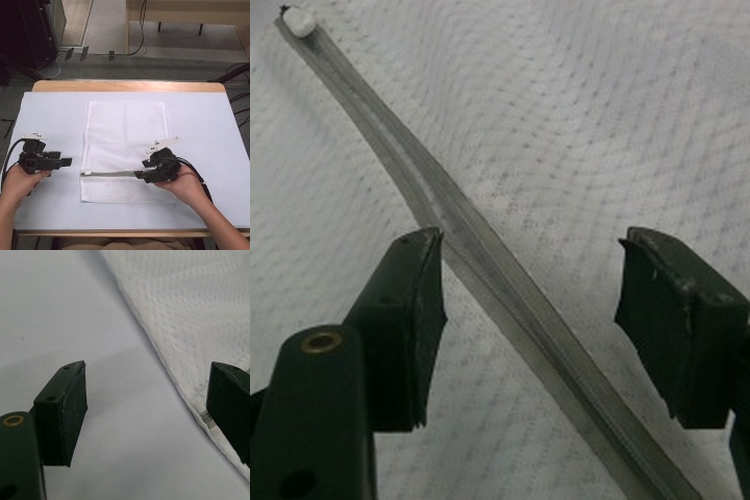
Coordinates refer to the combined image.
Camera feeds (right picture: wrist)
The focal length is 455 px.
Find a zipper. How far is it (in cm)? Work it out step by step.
Location: (484, 259)
Edge pixels: (462, 280), (505, 246)
Size in pixels = sqrt((505 - 462)**2 + (280 - 246)**2) = 55 px
Physical size ~ 1.7 cm
Distance from the camera = focal length * physical size / size in pixels = 455 * 1.7 / 55 = 14.1 cm
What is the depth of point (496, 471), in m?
0.121
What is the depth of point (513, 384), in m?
0.128
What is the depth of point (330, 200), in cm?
16.7
